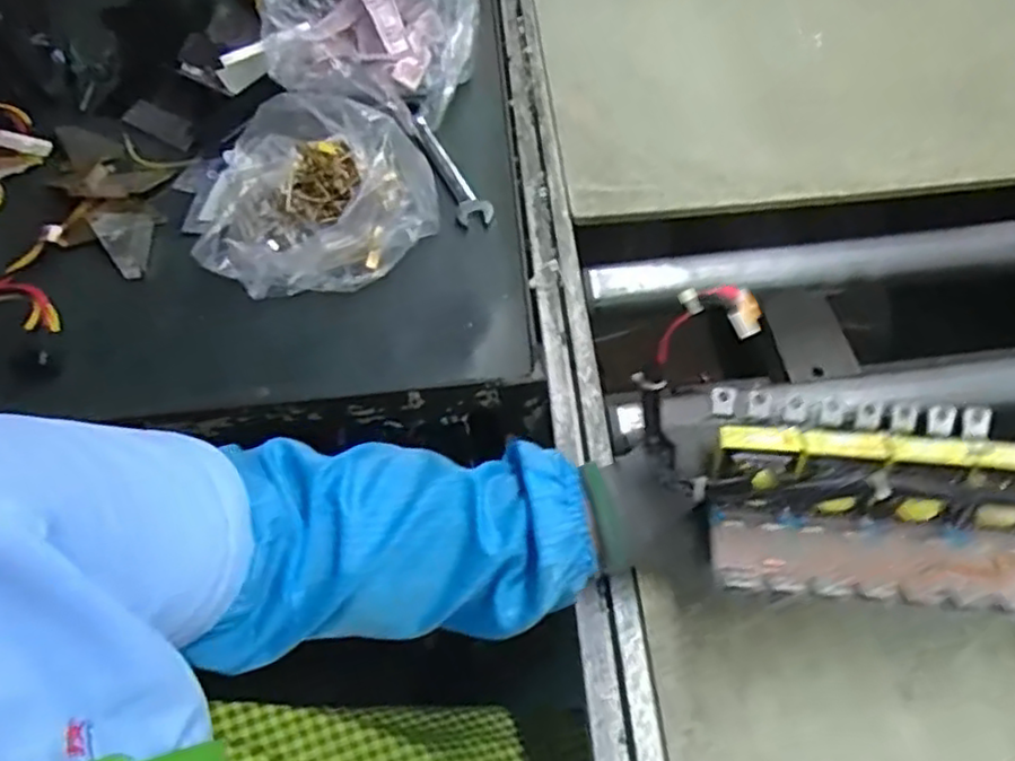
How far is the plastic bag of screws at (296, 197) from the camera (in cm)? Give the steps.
Endpoints: (183, 223), (440, 223)
Physical size ≈ 22.7 cm
Apparent size = 440 - 183 = 257 px
Focal length ≈ 750 px
Distance = focal length × physical size / apparent size = 750 × 22.7 / 257 = 66.2 cm
